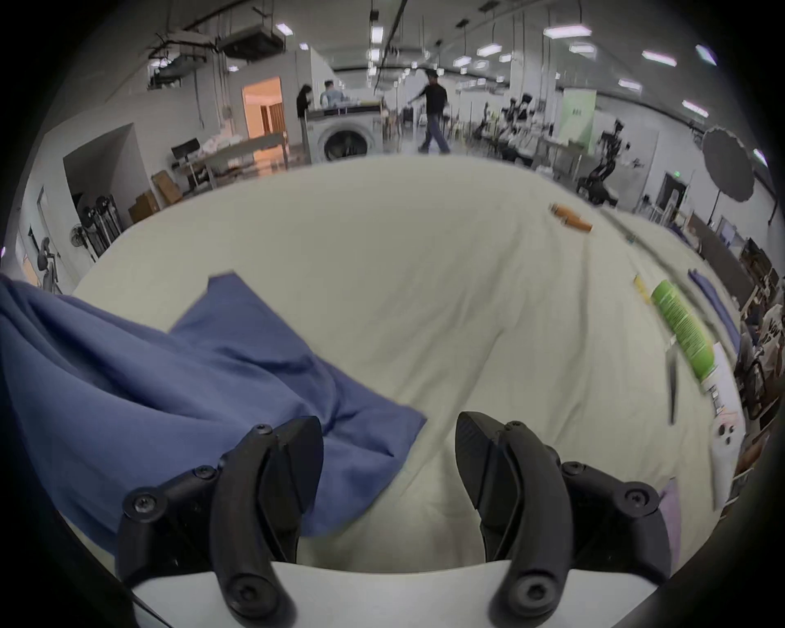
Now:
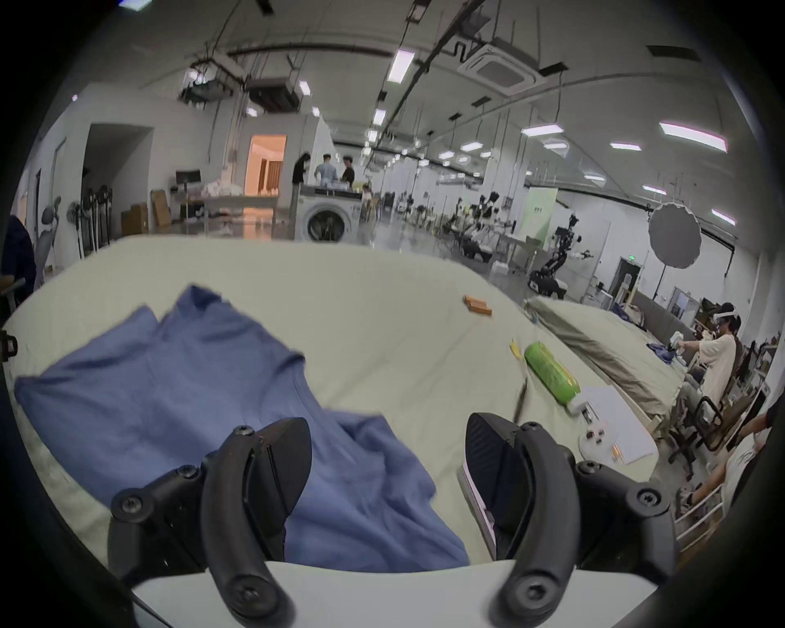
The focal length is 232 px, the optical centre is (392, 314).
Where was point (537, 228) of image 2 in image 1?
[579, 131]
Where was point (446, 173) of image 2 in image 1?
[465, 80]
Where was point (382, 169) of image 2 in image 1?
[393, 85]
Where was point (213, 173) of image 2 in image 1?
[210, 134]
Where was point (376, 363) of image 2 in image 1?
[487, 343]
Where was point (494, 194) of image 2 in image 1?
[527, 96]
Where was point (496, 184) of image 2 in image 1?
[525, 87]
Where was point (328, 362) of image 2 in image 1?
[392, 358]
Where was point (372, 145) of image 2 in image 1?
[376, 64]
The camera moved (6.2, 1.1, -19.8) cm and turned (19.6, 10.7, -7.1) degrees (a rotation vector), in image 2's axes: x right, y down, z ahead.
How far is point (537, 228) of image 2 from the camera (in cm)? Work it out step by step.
Match in image 1: (579, 131)
Lens distortion: too large to triangulate
Depth ~ 436.0 cm
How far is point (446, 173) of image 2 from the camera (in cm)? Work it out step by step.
Match in image 1: (465, 80)
Lens distortion: too large to triangulate
Depth ~ 688.2 cm
